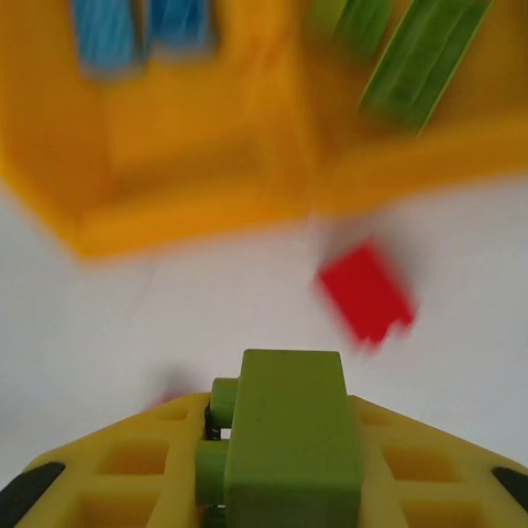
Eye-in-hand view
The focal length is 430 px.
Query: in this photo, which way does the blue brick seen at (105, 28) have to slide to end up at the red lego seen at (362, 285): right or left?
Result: Right
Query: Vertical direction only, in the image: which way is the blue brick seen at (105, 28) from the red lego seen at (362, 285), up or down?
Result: Up
